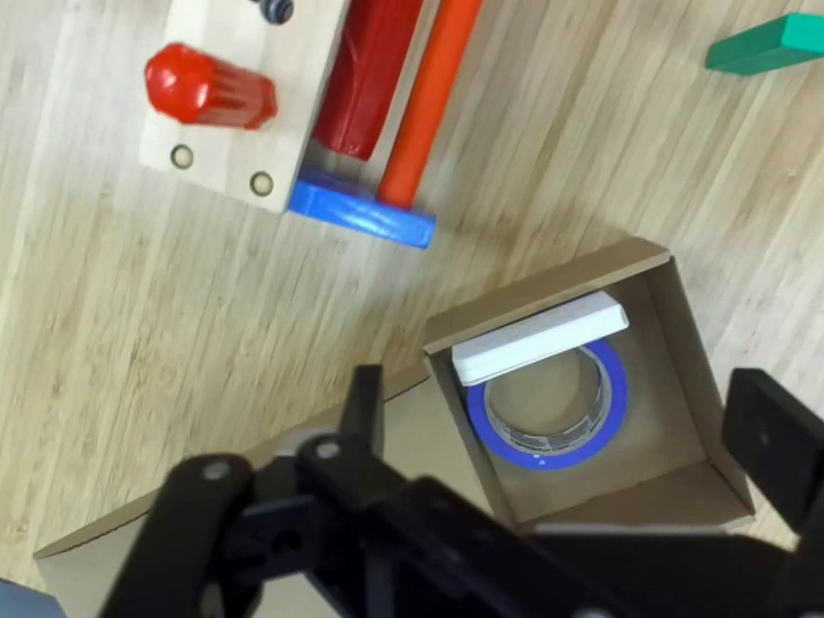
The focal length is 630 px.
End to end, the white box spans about 92 millimeters.
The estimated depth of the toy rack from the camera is 278 millimeters.
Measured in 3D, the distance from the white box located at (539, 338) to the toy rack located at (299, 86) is 169 millimeters.
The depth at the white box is 329 millimeters.
